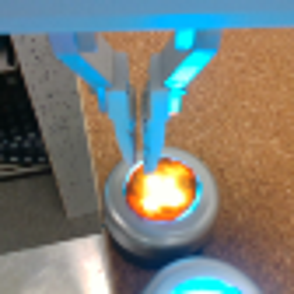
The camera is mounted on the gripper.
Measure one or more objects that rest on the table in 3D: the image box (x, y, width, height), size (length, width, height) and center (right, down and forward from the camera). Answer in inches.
- round silver metal container: [105, 147, 112, 112]; [2.6, 2.4, 1.6]; [0.3, 1.6, 8.7] in

